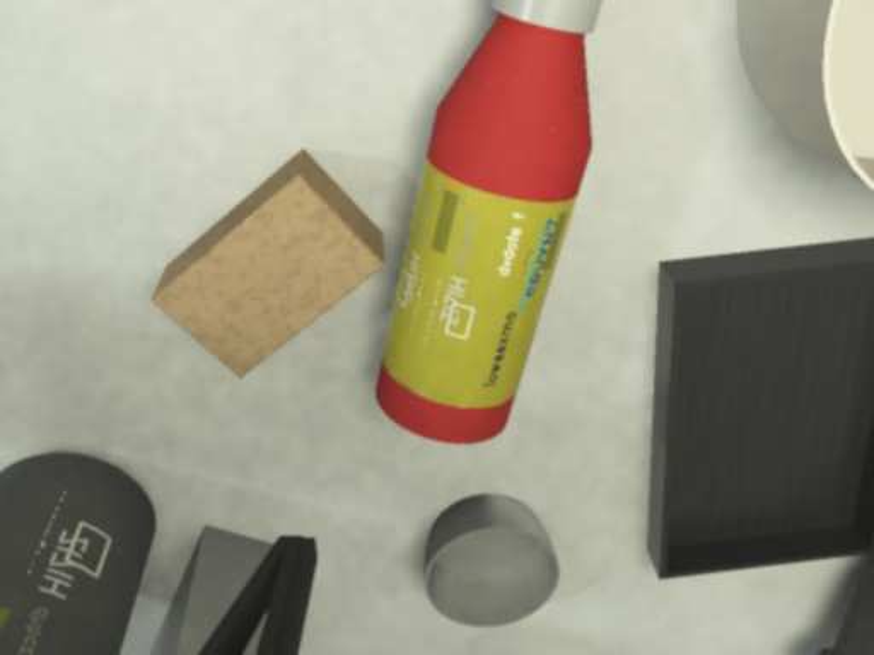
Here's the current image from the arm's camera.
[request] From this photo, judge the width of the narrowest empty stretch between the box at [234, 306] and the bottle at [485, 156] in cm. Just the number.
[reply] 0.6
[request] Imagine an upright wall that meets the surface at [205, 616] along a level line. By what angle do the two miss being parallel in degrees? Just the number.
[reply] 0
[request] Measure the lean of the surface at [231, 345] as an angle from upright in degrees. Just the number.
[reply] 90
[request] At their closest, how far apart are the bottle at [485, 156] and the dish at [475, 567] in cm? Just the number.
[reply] 5.5
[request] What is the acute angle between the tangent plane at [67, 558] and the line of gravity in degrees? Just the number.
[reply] 0
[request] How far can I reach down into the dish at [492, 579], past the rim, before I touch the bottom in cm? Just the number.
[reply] 2.2
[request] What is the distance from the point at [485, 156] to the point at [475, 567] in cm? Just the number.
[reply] 20.6
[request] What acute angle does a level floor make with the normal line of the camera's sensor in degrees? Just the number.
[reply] 60
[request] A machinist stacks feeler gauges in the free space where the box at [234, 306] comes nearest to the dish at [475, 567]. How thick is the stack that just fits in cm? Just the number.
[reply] 10.9
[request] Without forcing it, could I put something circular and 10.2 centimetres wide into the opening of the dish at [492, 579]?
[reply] No
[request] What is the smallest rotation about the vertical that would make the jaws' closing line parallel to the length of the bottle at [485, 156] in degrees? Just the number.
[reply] 76
